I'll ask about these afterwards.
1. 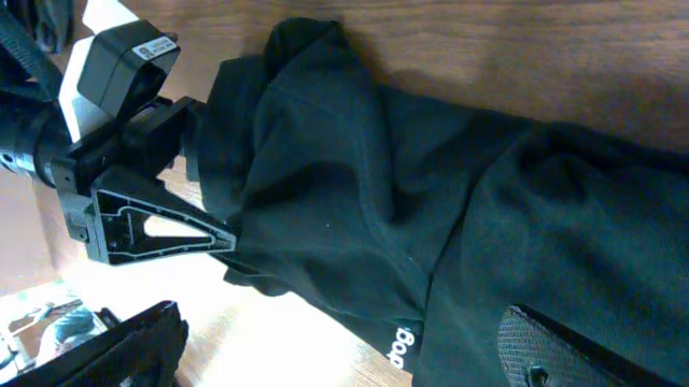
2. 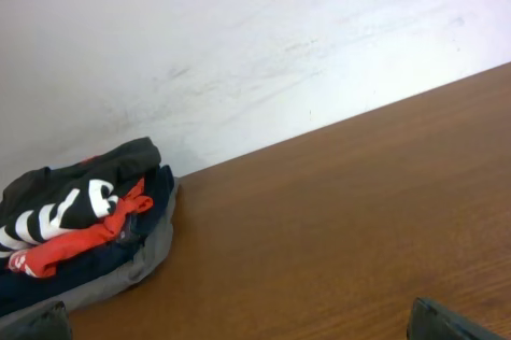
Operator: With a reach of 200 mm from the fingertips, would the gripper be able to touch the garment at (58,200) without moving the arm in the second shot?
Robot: No
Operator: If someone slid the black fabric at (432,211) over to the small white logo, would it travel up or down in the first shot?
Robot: Down
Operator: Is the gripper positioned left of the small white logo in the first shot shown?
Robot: Yes
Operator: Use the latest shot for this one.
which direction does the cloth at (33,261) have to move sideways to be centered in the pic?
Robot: Right
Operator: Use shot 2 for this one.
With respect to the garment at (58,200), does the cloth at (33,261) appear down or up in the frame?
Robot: Down
